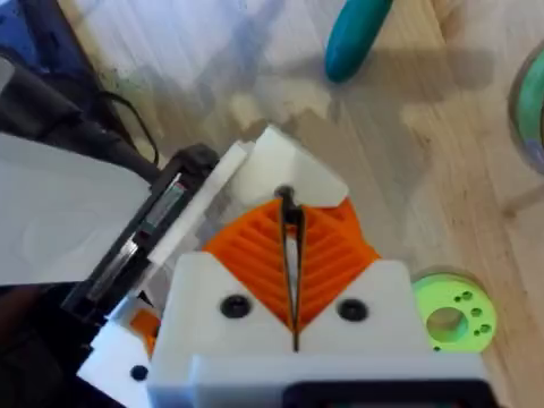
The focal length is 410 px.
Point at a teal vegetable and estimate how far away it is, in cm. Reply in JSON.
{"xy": [357, 33], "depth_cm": 31.2}
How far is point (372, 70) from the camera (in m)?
0.35
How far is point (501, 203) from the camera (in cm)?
36.7
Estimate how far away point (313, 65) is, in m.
0.35
